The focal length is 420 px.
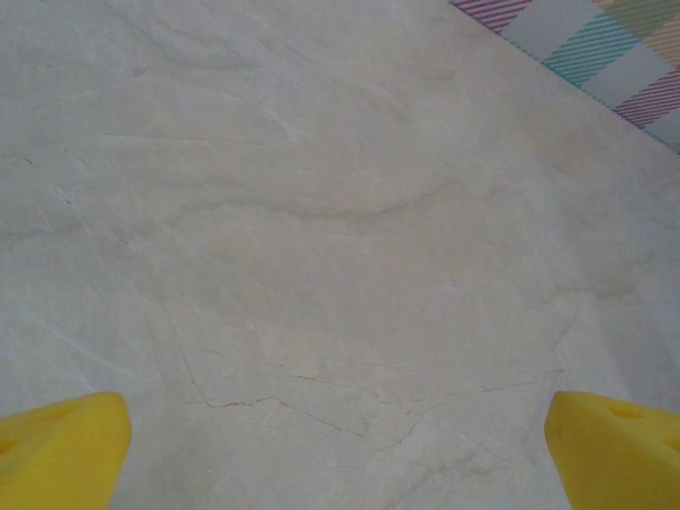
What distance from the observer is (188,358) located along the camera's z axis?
0.695ft

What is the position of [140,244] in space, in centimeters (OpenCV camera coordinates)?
(-10.2, -0.6, 22.0)

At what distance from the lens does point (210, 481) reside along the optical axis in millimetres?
197

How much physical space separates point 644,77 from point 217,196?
0.687 meters

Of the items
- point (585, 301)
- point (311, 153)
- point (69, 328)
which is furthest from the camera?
point (585, 301)

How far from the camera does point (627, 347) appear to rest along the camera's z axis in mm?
417

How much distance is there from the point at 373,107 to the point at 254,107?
0.112 meters

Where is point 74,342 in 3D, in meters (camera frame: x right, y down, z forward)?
(-0.119, 0.040, 0.190)

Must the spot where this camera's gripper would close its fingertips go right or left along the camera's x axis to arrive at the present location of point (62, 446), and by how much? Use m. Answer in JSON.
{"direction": "left", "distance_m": 0.048}

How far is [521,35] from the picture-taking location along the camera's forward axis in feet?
1.849

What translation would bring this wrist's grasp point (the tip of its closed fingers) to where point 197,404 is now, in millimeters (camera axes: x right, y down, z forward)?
(-69, 38, 113)

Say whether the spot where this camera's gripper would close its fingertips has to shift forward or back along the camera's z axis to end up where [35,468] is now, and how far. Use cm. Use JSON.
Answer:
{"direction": "back", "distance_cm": 2.7}

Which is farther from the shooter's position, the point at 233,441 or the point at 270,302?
the point at 270,302

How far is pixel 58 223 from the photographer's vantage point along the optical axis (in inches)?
8.04

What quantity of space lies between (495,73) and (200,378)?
1.551 feet

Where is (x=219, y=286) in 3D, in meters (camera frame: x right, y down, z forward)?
(-0.064, 0.017, 0.234)

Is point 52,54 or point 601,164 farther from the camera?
point 601,164

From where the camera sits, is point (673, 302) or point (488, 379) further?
point (673, 302)

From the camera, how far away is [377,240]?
30.4 cm

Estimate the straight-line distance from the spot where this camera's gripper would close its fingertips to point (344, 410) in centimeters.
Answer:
16.1

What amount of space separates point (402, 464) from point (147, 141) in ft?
0.802

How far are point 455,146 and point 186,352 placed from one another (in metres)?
0.306

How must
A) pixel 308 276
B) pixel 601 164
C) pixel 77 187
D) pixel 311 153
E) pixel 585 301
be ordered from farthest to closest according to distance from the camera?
1. pixel 601 164
2. pixel 585 301
3. pixel 311 153
4. pixel 308 276
5. pixel 77 187

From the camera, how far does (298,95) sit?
31.7cm

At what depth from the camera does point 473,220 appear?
36.7cm

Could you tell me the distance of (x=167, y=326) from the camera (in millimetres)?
212

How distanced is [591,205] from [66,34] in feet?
1.739
